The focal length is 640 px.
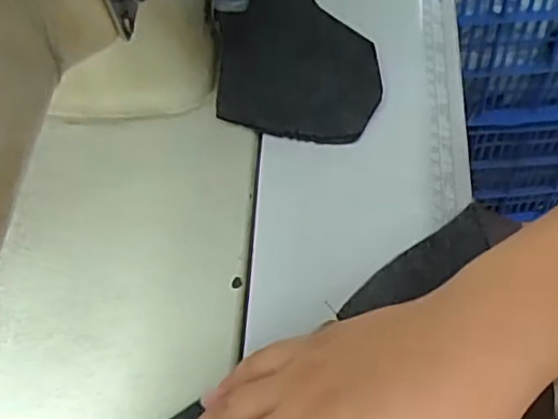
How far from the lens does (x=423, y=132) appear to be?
376 mm

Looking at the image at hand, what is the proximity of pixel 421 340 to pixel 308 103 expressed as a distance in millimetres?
190

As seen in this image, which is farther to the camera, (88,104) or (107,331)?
(88,104)

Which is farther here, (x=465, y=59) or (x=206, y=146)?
(x=465, y=59)

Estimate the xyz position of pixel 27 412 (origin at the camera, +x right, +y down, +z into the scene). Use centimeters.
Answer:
(-11.6, 9.6, 31.1)

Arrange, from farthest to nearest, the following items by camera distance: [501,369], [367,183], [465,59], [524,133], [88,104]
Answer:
[524,133] → [465,59] → [88,104] → [367,183] → [501,369]

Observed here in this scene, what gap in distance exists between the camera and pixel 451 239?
324mm

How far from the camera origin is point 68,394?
314 millimetres

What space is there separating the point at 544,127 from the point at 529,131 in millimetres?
25

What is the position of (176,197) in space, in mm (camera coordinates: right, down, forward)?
(-54, -5, 364)

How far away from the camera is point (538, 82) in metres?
0.815

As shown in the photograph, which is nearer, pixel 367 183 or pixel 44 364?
pixel 44 364

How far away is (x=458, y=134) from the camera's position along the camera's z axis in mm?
390

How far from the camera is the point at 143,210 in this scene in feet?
1.189

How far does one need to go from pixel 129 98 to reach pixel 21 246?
0.335 feet

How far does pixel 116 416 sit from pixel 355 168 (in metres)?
0.179

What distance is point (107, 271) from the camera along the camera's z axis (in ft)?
1.140

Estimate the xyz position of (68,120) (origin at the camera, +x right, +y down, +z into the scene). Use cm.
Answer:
(-11.9, -4.9, 40.5)

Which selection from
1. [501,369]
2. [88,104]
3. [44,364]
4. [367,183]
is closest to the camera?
[501,369]

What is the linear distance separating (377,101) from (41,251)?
0.201m

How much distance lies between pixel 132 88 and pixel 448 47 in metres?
0.198

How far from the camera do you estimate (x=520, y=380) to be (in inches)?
8.54

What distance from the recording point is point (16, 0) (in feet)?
0.760
